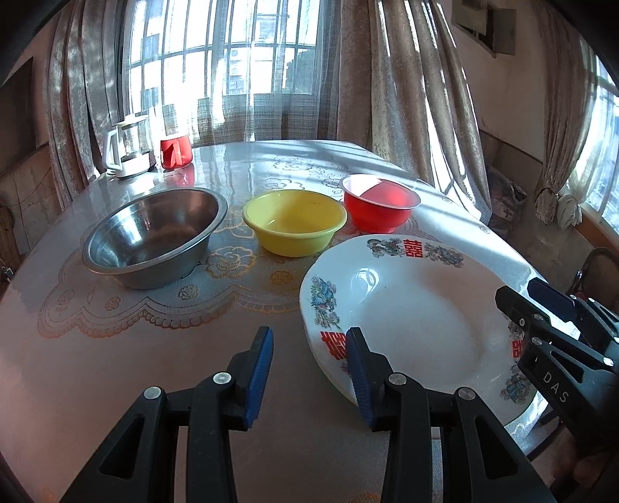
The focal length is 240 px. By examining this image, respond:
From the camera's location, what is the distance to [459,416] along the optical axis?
2.08 inches

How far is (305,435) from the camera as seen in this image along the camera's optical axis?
0.413 feet

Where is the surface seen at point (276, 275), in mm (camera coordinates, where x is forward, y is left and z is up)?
(238, 31, -5)

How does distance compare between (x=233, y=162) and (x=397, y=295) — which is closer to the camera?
(x=397, y=295)

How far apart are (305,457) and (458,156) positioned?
1371mm

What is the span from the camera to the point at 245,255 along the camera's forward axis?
25.9 cm

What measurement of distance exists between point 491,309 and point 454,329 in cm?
4.0

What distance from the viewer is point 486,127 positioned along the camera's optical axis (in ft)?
4.215

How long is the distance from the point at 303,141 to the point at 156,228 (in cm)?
68.5

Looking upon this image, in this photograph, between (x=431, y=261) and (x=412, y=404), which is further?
(x=431, y=261)

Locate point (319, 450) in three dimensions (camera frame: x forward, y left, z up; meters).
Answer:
(0.118, -0.008, -0.113)

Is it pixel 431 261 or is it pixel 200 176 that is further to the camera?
pixel 200 176

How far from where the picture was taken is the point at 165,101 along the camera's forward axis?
0.715 m

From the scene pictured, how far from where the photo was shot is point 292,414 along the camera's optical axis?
5.38 inches

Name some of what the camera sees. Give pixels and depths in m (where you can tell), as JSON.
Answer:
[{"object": "white round ceramic plate", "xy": [409, 309], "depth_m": 0.192}, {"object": "steel bowl", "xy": [154, 236], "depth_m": 0.261}, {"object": "red plastic bowl", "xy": [379, 201]}, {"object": "yellow plastic bowl", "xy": [293, 220], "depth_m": 0.308}]

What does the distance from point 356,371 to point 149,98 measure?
1228 mm

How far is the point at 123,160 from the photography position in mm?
448

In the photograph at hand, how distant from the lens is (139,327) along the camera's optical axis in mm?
172
